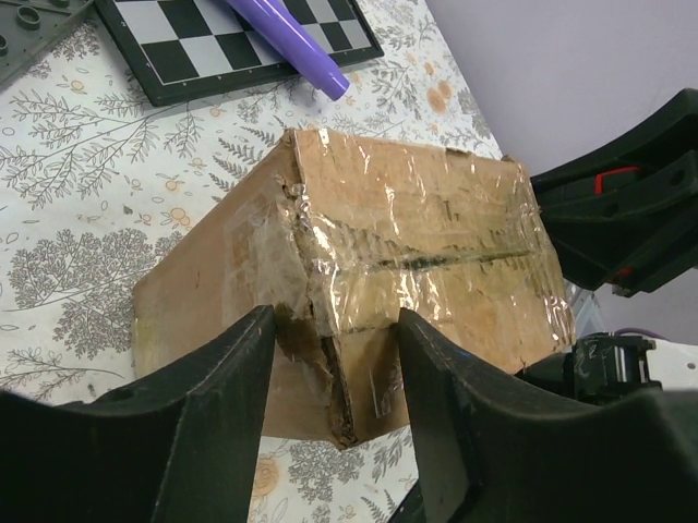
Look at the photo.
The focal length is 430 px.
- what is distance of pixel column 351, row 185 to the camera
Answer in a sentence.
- Measured from the camera, pixel column 351, row 185 is 15.3 cm away.
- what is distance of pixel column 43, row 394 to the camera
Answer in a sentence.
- Measured from the camera, pixel column 43, row 394 is 25.7 cm away.
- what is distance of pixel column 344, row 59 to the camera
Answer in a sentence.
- Measured from the camera, pixel column 344, row 59 is 48.2 cm away.
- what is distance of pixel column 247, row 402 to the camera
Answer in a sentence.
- Measured from the camera, pixel column 247, row 402 is 10.6 cm away.
